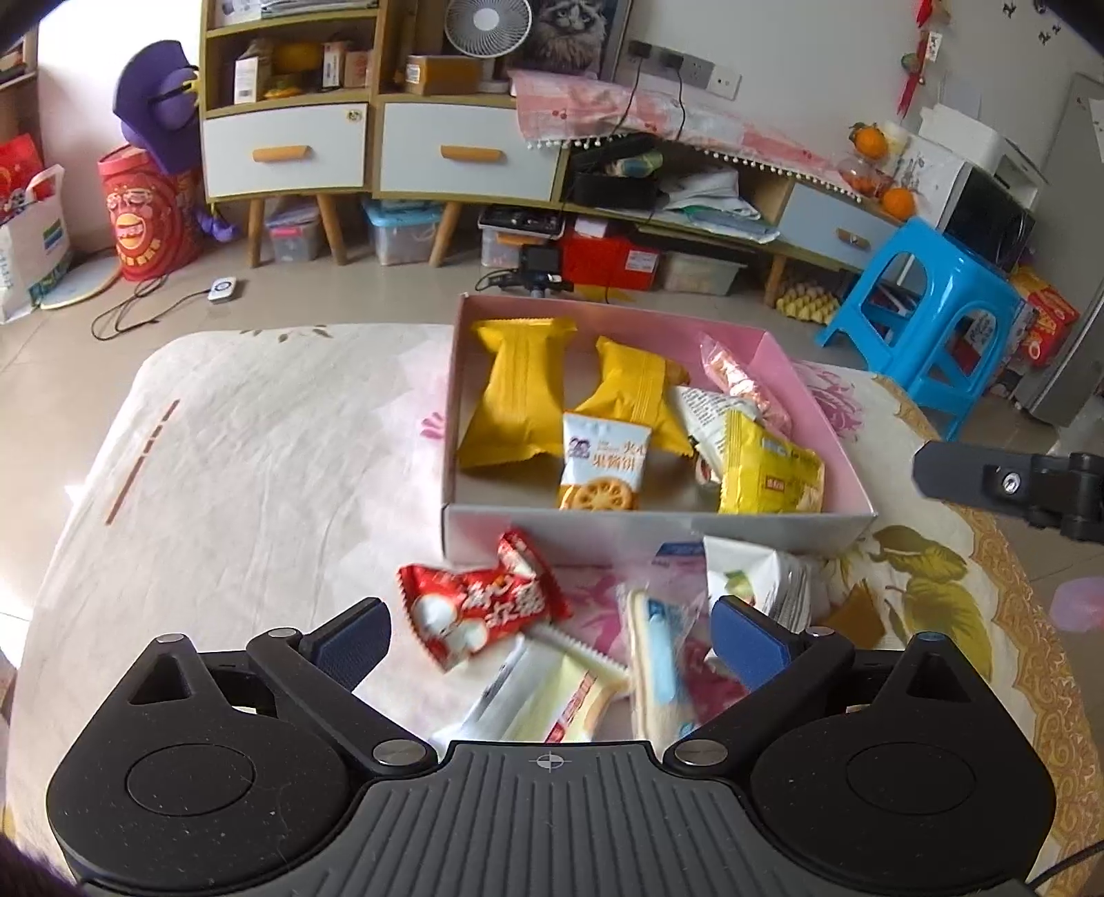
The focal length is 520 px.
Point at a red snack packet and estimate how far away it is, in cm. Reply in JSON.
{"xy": [457, 611], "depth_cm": 22.3}
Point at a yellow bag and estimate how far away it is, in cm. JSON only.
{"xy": [519, 415], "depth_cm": 29.3}
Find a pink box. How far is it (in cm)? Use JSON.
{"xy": [592, 534], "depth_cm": 24.7}
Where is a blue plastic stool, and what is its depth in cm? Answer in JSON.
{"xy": [964, 285], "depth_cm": 78.8}
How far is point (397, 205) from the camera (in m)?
1.015
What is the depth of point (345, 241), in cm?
107.3
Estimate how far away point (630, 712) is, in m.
0.224
